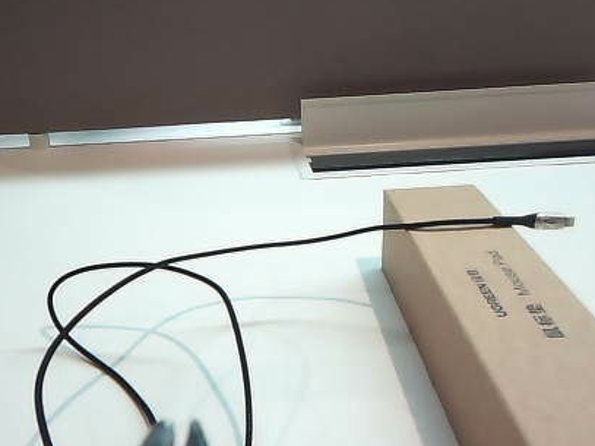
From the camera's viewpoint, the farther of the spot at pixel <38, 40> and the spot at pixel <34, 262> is the spot at pixel <38, 40>.
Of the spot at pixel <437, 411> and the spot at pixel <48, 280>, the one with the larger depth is the spot at pixel <48, 280>.
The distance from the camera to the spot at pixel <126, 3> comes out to seventy-one centimetres.
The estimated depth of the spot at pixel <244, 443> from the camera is thirty-five centimetres.
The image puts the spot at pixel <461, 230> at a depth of forty-three centimetres.
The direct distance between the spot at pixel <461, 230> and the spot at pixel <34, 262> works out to thirty-three centimetres.
